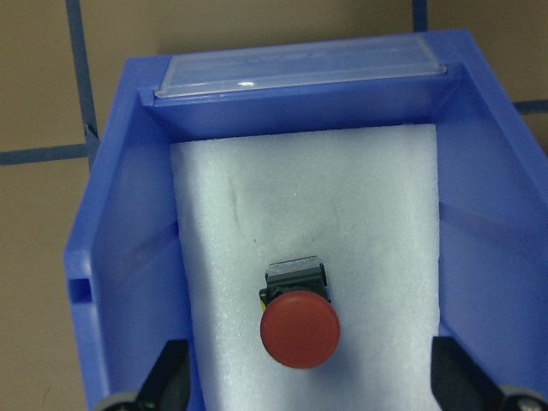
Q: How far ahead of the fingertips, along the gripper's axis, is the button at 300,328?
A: 1.1 in
